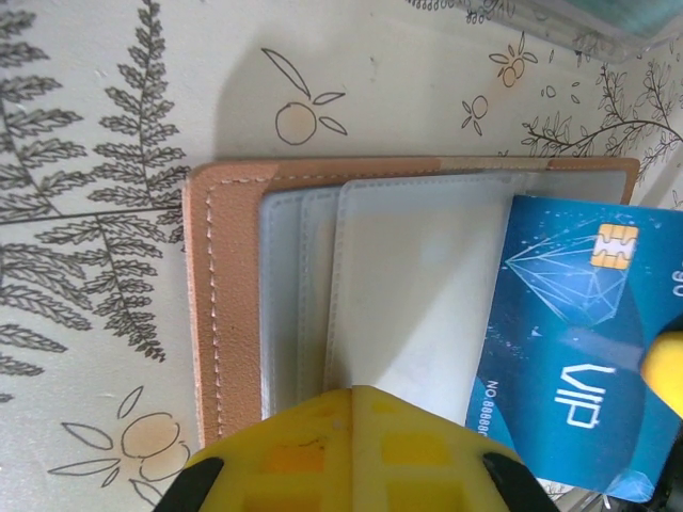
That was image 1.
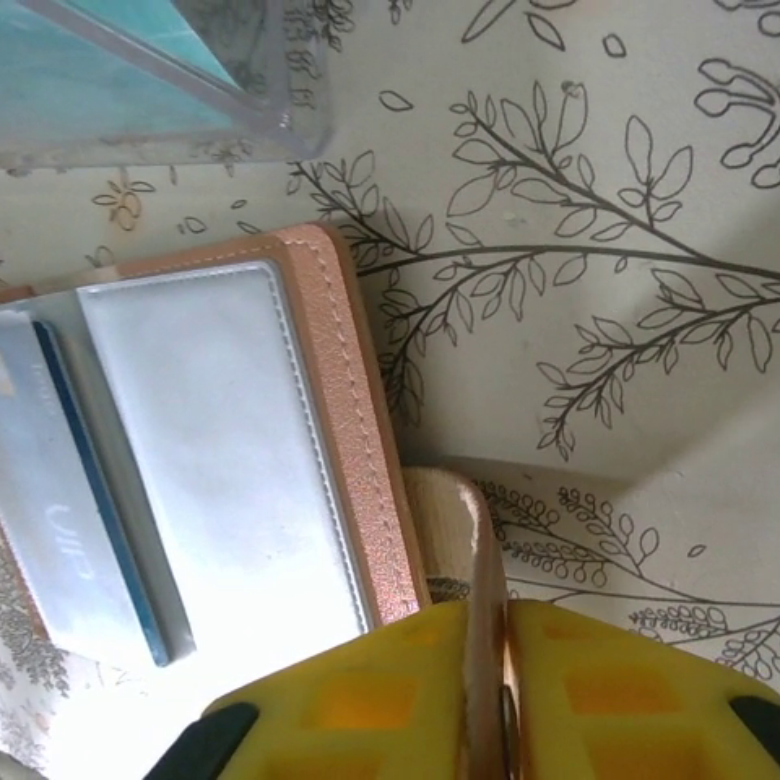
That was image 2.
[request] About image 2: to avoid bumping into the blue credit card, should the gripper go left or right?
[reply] right
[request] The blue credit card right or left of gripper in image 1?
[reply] right
